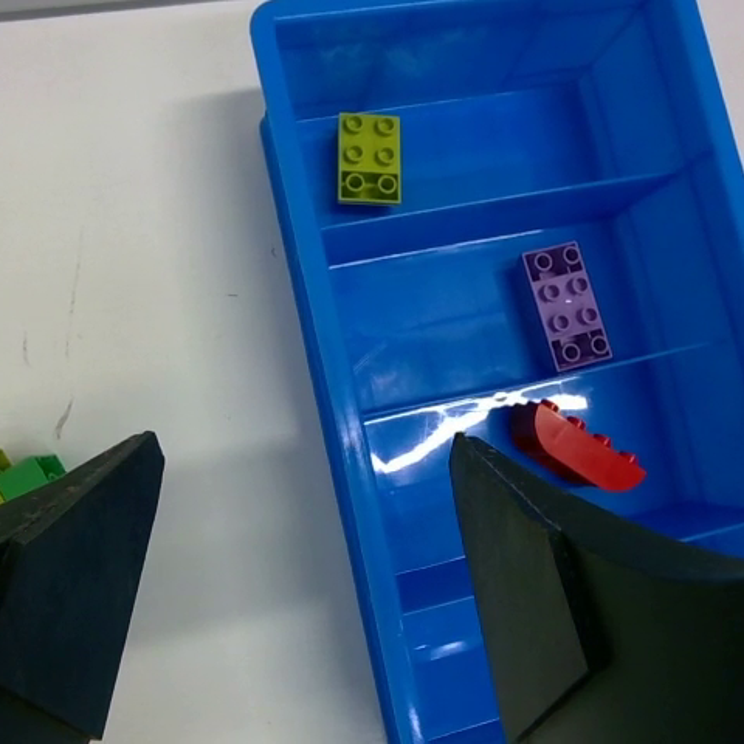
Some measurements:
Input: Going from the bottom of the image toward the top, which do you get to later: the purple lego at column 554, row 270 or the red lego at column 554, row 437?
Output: The purple lego.
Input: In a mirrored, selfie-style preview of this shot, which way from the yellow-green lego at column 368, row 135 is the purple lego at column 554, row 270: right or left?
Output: Left.
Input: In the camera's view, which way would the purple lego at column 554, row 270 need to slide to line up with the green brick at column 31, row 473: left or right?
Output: Left.
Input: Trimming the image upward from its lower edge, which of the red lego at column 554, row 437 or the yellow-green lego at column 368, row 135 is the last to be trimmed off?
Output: The yellow-green lego.
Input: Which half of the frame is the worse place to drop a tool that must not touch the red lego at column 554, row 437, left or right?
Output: Right.
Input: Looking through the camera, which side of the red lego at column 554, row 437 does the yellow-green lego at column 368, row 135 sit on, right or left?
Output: Left.
